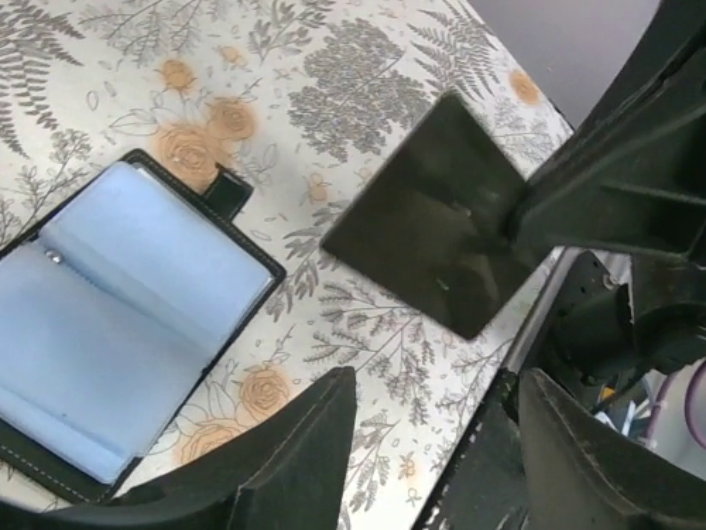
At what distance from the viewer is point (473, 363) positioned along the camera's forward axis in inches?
16.31

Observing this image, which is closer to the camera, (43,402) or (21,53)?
(43,402)

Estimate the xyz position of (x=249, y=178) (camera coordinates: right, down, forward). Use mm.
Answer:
(-60, -51, 383)

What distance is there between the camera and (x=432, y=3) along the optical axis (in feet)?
1.87

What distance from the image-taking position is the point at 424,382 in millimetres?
386

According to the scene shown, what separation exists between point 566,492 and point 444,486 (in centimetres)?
29.3

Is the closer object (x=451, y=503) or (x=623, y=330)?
(x=451, y=503)

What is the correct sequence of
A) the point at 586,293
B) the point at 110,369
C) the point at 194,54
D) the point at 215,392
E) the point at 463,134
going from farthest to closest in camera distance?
the point at 586,293 > the point at 194,54 > the point at 215,392 > the point at 110,369 > the point at 463,134

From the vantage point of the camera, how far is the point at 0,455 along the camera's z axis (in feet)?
0.85

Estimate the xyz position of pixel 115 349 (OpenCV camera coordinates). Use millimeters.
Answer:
(-107, 39, 294)

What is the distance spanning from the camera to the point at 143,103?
36.8 centimetres

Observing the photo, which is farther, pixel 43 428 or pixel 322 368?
pixel 322 368

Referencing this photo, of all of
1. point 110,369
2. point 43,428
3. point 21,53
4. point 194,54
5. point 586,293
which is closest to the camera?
point 43,428

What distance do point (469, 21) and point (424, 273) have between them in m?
0.48

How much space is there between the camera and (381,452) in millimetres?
350

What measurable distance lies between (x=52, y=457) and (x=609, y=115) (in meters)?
0.26

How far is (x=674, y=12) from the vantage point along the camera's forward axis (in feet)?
0.64

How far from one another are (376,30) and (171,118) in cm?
21.3

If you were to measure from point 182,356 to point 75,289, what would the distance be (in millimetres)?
56

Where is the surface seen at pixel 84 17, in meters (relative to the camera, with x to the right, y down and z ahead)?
(-0.147, -0.137, 0.371)

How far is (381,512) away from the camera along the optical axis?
33.4 cm

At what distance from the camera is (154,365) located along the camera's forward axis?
0.30 metres

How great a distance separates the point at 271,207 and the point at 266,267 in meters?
0.04
